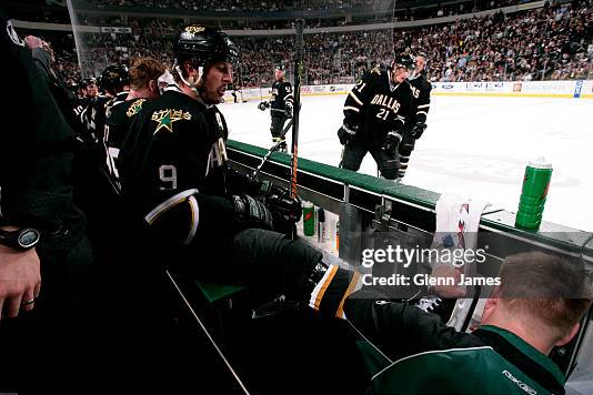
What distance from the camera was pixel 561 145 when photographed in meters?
5.14

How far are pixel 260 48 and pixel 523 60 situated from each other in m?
13.5

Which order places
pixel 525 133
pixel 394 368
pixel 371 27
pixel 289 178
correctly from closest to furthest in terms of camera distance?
pixel 394 368 < pixel 289 178 < pixel 525 133 < pixel 371 27

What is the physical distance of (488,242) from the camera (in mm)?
1598

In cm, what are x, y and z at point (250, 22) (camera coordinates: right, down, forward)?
(-287, -1080, 2006)

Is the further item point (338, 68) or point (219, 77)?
point (338, 68)

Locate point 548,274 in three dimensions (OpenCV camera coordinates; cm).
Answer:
(74, 23, 101)

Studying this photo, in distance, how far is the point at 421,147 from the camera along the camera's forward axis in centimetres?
584

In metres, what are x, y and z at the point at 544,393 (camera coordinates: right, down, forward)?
(0.55, 0.44, 0.76)

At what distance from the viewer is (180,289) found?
7.43ft

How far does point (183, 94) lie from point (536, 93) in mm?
13821

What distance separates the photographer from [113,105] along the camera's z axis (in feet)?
10.3

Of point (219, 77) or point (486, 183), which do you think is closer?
point (219, 77)

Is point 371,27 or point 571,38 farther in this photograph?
point 571,38

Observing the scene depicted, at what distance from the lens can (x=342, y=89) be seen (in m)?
16.4

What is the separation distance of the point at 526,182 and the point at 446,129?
6157mm

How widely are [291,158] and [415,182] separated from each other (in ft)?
6.76

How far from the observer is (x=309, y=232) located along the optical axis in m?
2.84

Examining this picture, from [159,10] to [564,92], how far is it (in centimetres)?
1370

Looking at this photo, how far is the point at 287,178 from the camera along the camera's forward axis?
2923mm

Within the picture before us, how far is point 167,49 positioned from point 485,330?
1263cm

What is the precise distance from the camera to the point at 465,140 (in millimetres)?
5932

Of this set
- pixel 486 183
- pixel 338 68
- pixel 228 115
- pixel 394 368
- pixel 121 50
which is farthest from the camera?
pixel 338 68
